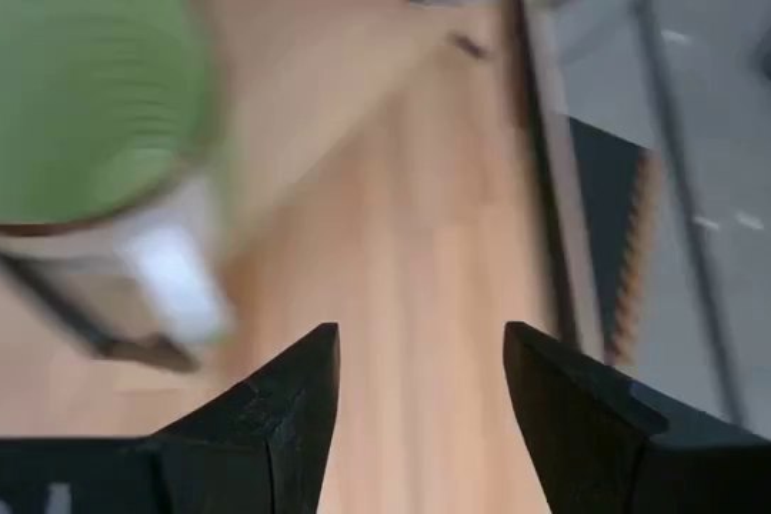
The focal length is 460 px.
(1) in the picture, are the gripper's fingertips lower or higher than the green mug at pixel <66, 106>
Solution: lower
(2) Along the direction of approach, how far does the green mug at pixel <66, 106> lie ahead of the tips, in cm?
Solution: 7.7 cm
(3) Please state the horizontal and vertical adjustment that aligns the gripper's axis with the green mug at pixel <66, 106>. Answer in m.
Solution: left by 0.124 m, up by 0.050 m
